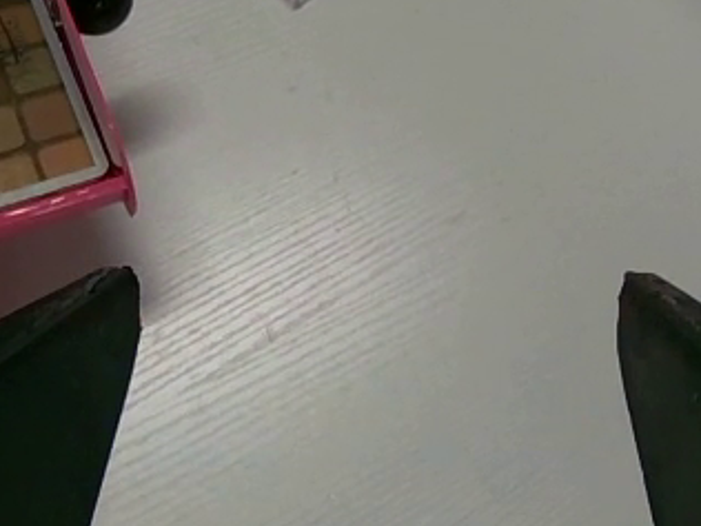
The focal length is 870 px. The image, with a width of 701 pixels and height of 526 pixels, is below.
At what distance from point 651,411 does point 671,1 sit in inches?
15.89

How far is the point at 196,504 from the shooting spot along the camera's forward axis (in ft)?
1.207

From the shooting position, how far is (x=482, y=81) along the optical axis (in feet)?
1.442

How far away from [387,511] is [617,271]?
15.7 cm

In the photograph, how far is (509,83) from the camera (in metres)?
0.441

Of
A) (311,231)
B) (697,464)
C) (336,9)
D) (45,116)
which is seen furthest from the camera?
(336,9)

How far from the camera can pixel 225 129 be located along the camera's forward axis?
41.6cm

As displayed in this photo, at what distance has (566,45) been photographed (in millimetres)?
452

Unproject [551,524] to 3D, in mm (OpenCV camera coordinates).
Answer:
(87, 112, 380)

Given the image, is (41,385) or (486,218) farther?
(486,218)

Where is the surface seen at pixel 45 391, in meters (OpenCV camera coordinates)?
(-0.040, 0.017, 0.118)

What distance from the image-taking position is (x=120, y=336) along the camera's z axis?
0.147 m

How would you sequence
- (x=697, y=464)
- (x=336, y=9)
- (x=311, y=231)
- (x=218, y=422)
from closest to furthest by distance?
(x=697, y=464) < (x=218, y=422) < (x=311, y=231) < (x=336, y=9)

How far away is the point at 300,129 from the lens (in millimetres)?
420

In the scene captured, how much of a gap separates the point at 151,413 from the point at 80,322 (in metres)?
0.256

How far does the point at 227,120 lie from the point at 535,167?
153mm

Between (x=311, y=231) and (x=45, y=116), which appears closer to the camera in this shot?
(x=45, y=116)

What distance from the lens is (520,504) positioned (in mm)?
381

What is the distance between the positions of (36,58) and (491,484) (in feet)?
0.833

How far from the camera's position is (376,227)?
410 millimetres

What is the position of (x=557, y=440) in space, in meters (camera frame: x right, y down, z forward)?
(0.093, 0.079, 0.390)

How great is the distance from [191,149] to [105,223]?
52mm
